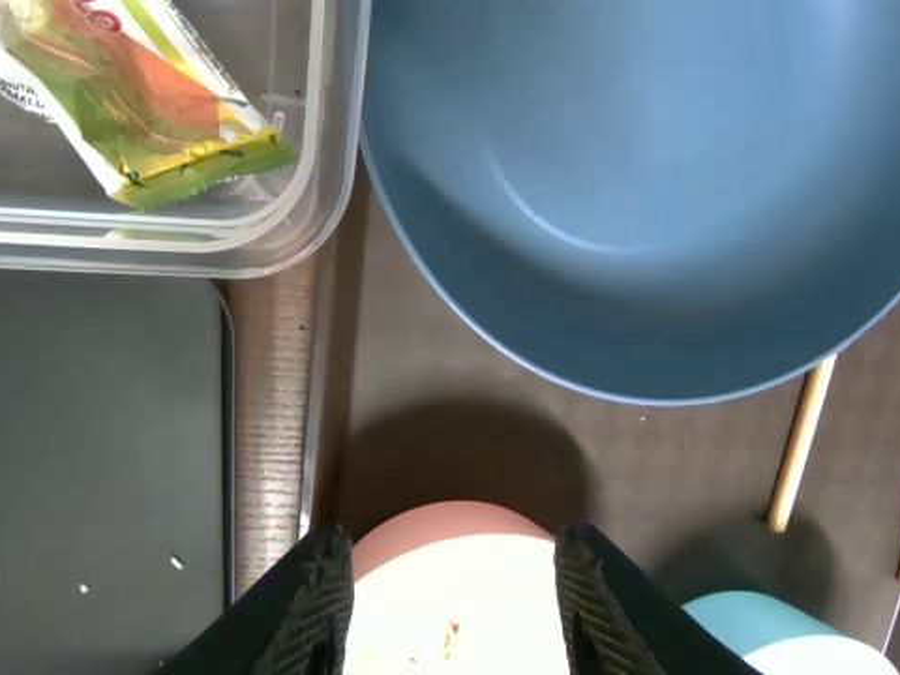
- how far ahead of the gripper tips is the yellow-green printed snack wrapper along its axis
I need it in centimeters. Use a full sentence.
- To be level with the yellow-green printed snack wrapper, the gripper must still advance 9.9 centimetres.
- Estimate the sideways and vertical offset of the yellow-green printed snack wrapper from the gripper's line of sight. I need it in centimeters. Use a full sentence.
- To center the yellow-green printed snack wrapper on the tool axis, the gripper moves 8.8 centimetres to the left and 6.7 centimetres up.
